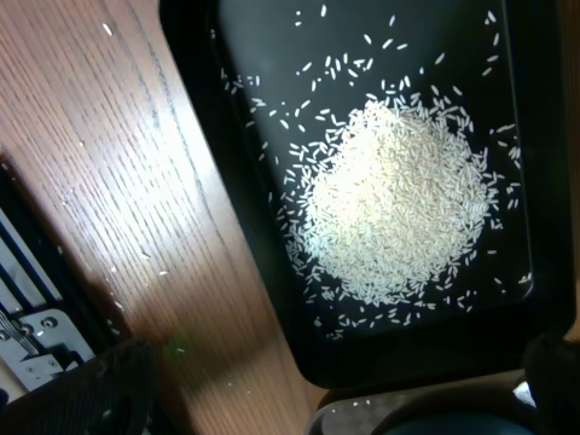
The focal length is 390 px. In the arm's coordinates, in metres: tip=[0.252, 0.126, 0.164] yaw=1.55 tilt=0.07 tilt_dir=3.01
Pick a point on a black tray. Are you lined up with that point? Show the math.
Black tray: at (459, 343)
Where the gripper would land: (334, 170)
Gap right in the image ≈ 0.093 m
Gap up in the image ≈ -0.125 m
Image right, in the arm's axes = (cos(yaw), sin(yaw)) = (cos(1.55), sin(1.55)) = (0.021, 1.000)
Image up, in the arm's axes = (-sin(yaw), cos(yaw)) = (-1.000, 0.021)
Move = gap right × image right + gap up × image up = 0.093 × (0.021, 1.000) + (-0.125) × (-1.000, 0.021) = (0.127, 0.090) m
Target = tip + move = (0.252, 0.126) + (0.127, 0.090) = (0.379, 0.216) m
Distance to move = √(0.127² + 0.090²) = 0.156 m
Lined up (within 0.02 m)? 0.156 ≥ 0.02, so no
